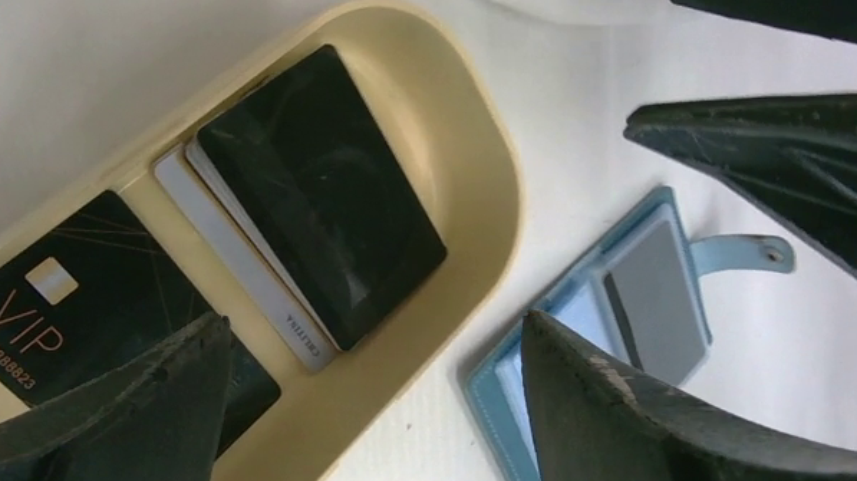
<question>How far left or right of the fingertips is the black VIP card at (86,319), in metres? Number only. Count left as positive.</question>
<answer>0.079</answer>
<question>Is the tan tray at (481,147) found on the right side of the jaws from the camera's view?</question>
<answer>yes</answer>
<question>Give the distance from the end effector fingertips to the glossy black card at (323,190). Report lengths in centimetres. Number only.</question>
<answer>6.1</answer>
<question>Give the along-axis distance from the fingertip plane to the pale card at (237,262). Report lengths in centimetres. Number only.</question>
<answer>3.8</answer>
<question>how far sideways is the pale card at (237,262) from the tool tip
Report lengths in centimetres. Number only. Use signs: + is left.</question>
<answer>4.2</answer>
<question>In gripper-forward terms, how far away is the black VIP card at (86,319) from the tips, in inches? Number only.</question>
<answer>0.5</answer>
